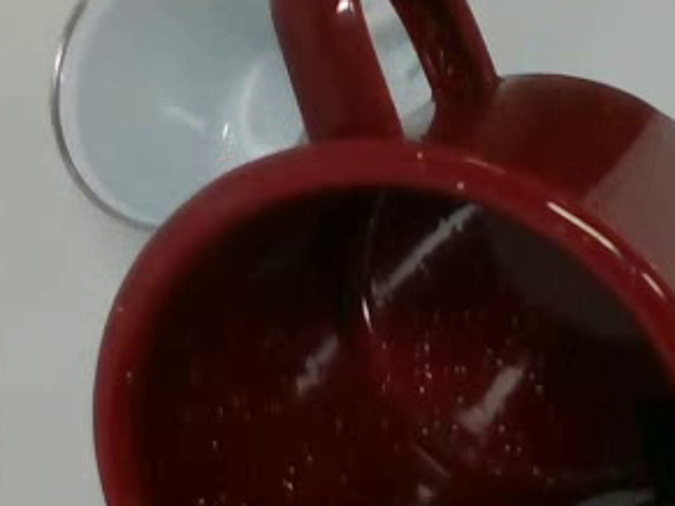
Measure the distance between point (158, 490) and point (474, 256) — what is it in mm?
68

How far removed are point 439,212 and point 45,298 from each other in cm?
28.1

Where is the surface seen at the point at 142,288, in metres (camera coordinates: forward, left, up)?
(0.188, 0.025, -0.005)

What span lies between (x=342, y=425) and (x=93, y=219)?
269 mm

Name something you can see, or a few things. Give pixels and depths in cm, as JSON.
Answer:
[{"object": "white mug", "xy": [177, 82], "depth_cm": 42.4}, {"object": "red mug", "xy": [441, 381], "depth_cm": 24.6}]

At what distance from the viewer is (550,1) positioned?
0.429 metres

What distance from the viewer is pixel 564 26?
42.5 centimetres

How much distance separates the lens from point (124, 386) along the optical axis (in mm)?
197

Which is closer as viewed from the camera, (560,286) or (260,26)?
(560,286)

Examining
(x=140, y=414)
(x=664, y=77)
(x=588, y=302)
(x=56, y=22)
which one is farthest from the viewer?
(x=56, y=22)

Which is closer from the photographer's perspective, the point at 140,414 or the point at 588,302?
the point at 140,414

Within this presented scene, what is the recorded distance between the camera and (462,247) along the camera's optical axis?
0.791 feet

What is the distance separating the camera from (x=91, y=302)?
1.603 feet

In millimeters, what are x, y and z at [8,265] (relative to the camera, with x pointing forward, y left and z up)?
(505, 113, -5)

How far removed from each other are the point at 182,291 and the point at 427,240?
0.059 meters

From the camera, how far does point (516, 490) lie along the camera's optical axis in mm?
245

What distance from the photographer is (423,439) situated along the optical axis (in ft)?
0.812

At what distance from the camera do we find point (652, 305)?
162mm
